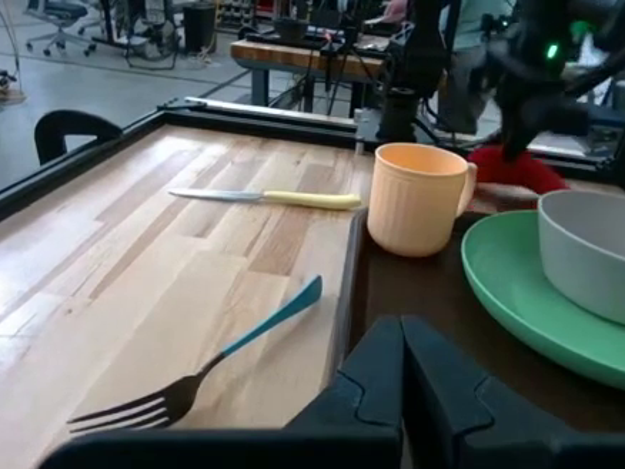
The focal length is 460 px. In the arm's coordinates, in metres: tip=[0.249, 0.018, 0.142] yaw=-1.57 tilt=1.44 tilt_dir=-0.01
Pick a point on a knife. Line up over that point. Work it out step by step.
Knife: pixel (336, 201)
Going straight down, the gripper lands: below the picture
Gap right in the picture ~ -0.033 m
Gap up in the picture ~ 0.408 m
Picture right, in the arm's axes = (cos(yaw), sin(yaw)) = (cos(-1.57), sin(-1.57)) = (0.001, -1.000)
Picture up, in the arm's axes = (-sin(yaw), cos(yaw)) = (1.000, 0.001)
Move = gap right * picture right + gap up * picture up = -0.033 * (0.001, -1.000) + 0.408 * (1.000, 0.001) = (0.408, 0.033) m
Goal = tip + move = (0.249, 0.018) + (0.408, 0.033) = (0.657, 0.051) m
Distance to move = sqrt(0.408**2 + 0.033**2) = 0.409 m
Lined up to begin with (within 0.02 m)? 0.409 >= 0.02, so no
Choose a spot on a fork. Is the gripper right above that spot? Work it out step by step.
Fork: pixel (154, 411)
Going straight down, the gripper lands: below the picture
Gap right in the picture ~ -0.116 m
Gap up in the picture ~ 0.101 m
Picture right, in the arm's axes = (cos(yaw), sin(yaw)) = (cos(-1.57), sin(-1.57)) = (0.001, -1.000)
Picture up, in the arm's axes = (-sin(yaw), cos(yaw)) = (1.000, 0.001)
Move = gap right * picture right + gap up * picture up = -0.116 * (0.001, -1.000) + 0.101 * (1.000, 0.001) = (0.101, 0.116) m
Goal = tip + move = (0.249, 0.018) + (0.101, 0.116) = (0.350, 0.134) m
Distance to move = sqrt(0.101**2 + 0.116**2) = 0.154 m
Lined up (within 0.02 m)? 0.154 >= 0.02, so no
